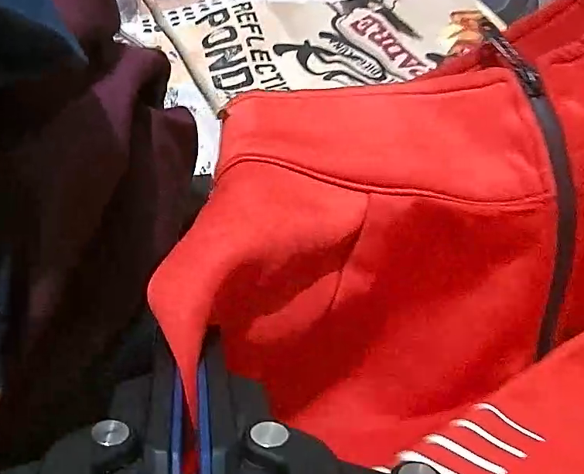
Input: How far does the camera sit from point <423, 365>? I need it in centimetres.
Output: 18 cm
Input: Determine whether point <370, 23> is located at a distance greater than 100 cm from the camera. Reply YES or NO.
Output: NO
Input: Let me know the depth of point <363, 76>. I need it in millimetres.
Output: 462 mm
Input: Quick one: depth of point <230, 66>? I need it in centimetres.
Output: 46 cm
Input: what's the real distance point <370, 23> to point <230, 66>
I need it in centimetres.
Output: 19 cm
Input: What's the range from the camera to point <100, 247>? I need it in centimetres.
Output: 14 cm
